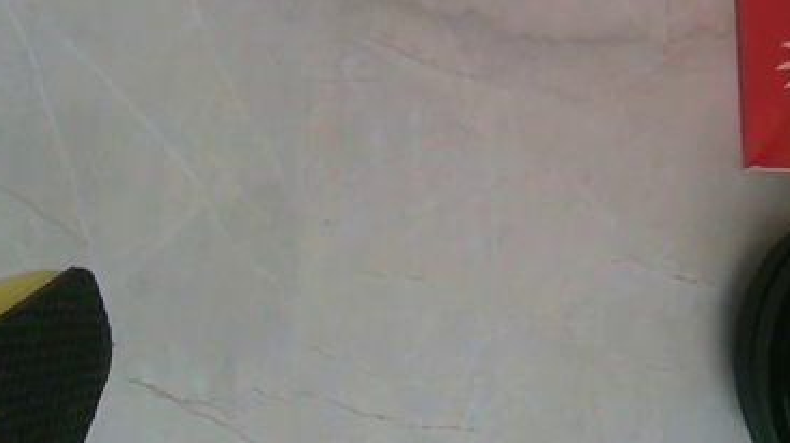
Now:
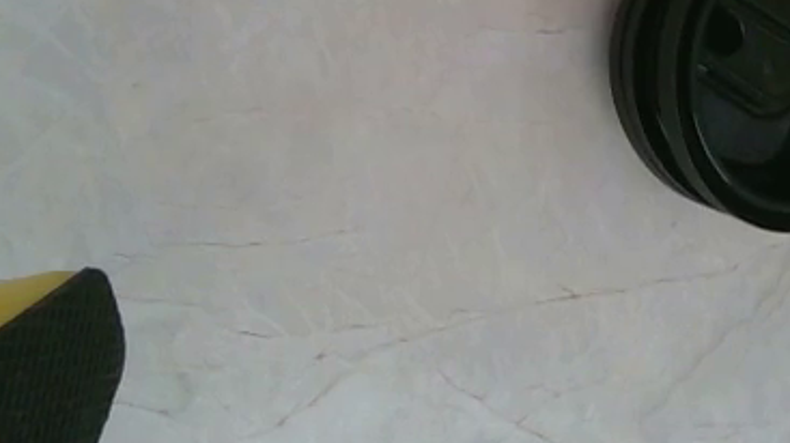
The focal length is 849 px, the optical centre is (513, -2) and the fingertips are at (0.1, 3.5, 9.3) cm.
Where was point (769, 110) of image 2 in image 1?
out of view
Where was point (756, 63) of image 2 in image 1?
out of view
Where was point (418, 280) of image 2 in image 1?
out of view
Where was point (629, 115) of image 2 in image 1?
[753, 386]
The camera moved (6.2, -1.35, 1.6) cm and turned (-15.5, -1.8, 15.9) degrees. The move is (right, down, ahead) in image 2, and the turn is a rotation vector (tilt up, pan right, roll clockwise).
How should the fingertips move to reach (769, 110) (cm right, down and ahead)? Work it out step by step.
In image 1: out of view, so can't triangulate
Estimated depth ≈ 25.2 cm
Right of the camera = (x - centre x) * depth / focal length = (769 - 513) * 25.2 / 849 = 7.6 cm
Down from the camera = (y - centre y) * depth / focal length = (110 - (-2)) * 25.2 / 849 = 3.3 cm
From the fingertips = (right, down, depth) - fingertips = (7.6, 3.3, 25.2) - (0.1, 3.5, 9.3) = (7.5, -0.2, 15.9) cm
Would closing now pinch that exact spot? no
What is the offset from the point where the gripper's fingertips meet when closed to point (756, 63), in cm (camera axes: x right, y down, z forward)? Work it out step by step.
In image 1: out of view, so can't triangulate
Estimated depth ≈ 24.7 cm
Right of the camera = (x - centre x) * depth / focal length = (756 - 513) * 24.7 / 849 = 7.1 cm
Down from the camera = (y - centre y) * depth / focal length = (63 - (-2)) * 24.7 / 849 = 1.9 cm
From the fingertips = (right, down, depth) - fingertips = (7.1, 1.9, 24.7) - (0.1, 3.5, 9.3) = (7.0, -1.6, 15.4) cm
Would closing now pinch that exact spot? no
